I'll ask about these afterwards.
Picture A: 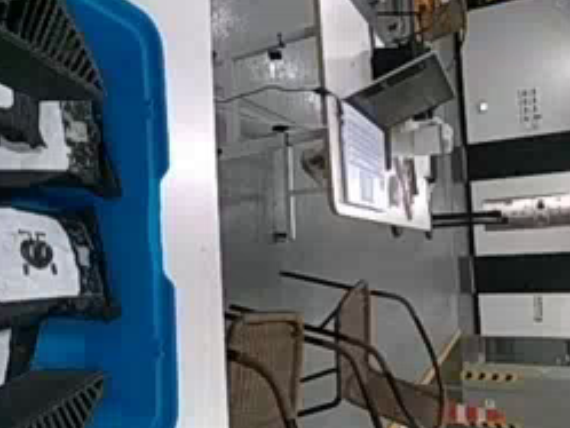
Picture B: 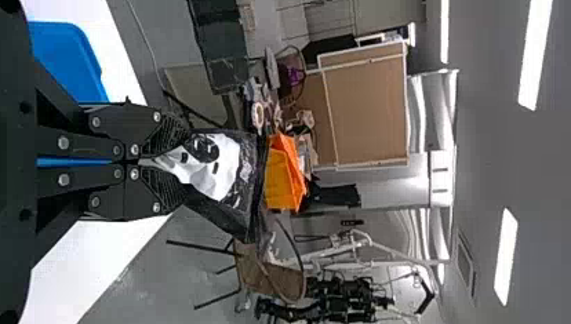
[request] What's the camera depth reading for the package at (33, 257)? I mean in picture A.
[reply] The package at (33, 257) lies at roughly 0.29 metres from the camera.
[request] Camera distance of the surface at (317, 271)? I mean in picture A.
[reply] Relative to the camera, the surface at (317, 271) sits at a depth of 2.79 metres.
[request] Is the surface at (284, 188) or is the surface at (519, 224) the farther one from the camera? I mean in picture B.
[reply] Ranking the surface at (284, 188) and the surface at (519, 224) by depth, the farther comes out as the surface at (519, 224).
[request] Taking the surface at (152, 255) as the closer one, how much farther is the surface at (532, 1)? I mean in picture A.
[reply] Relative to the camera, the surface at (532, 1) is deeper than the surface at (152, 255) by 7.00 metres.
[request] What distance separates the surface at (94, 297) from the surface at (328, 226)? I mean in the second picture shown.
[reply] In the real scene, the surface at (94, 297) and the surface at (328, 226) are separated by 4.85 metres, point to point.
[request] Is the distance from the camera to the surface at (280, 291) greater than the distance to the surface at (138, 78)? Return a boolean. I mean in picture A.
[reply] True
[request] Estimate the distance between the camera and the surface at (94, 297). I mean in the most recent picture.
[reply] Looking through the camera, the surface at (94, 297) is about 0.51 metres away.
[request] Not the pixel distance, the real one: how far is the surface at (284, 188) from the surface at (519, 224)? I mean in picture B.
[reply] The estimated distance from the surface at (519, 224) to the surface at (284, 188) is 3.12 metres.
